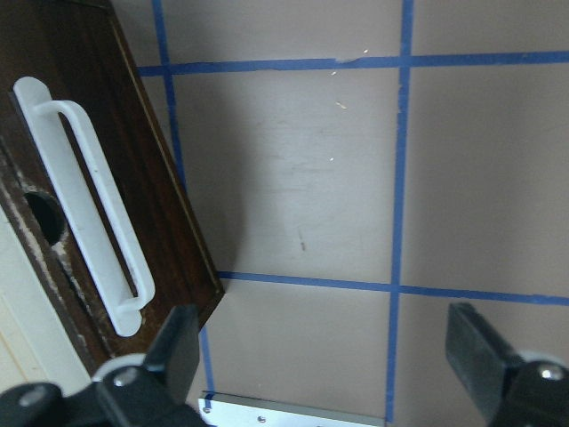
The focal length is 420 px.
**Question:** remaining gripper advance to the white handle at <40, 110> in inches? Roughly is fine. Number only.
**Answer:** 6

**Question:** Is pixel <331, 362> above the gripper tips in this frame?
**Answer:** no

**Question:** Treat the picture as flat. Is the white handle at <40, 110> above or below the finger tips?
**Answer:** above

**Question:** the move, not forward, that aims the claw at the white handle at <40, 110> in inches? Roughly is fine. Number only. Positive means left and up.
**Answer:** 7, 3

